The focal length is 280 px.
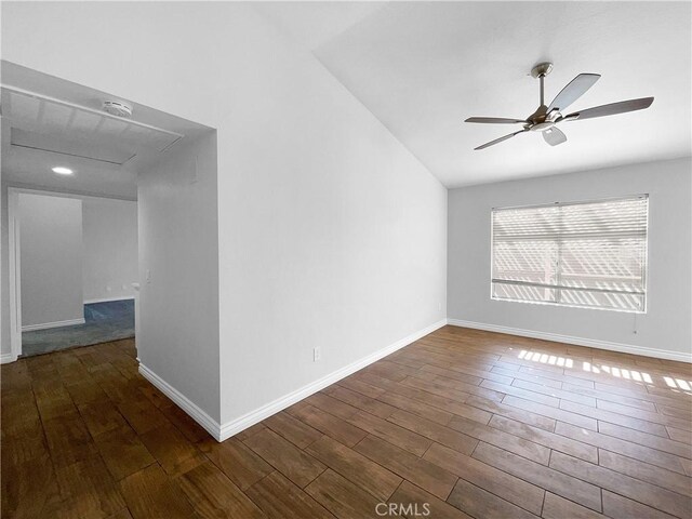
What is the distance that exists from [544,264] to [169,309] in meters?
4.83

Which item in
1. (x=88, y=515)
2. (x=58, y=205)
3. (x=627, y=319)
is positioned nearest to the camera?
(x=88, y=515)

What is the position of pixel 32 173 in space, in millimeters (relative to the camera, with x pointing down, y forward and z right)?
(-931, 3033, -3391)

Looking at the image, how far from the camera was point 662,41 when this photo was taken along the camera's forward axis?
6.40 ft

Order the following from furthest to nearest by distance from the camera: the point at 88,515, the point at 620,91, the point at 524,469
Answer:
the point at 620,91 > the point at 524,469 > the point at 88,515

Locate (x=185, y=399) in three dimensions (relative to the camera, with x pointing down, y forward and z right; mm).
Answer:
(1131, 2262, -1297)

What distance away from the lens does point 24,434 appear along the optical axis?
1.96 m

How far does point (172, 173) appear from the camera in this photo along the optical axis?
2371mm

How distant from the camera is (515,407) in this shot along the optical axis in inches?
91.8

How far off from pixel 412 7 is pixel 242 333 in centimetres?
264

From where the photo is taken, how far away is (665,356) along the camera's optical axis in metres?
3.37

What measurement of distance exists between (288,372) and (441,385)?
4.88 feet

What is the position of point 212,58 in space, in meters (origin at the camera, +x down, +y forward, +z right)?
(-1.33, 1.86, -0.89)

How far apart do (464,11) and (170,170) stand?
257cm

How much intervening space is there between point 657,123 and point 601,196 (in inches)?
44.8

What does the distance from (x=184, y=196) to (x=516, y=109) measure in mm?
3144

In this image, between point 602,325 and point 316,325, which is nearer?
point 316,325

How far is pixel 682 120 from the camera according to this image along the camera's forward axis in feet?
8.72

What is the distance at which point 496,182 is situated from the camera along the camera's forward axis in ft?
14.7

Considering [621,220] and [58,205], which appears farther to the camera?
[58,205]

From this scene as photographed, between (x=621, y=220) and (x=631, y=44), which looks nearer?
(x=631, y=44)

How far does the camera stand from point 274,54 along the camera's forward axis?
2207 millimetres

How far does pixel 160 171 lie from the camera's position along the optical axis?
2535 mm
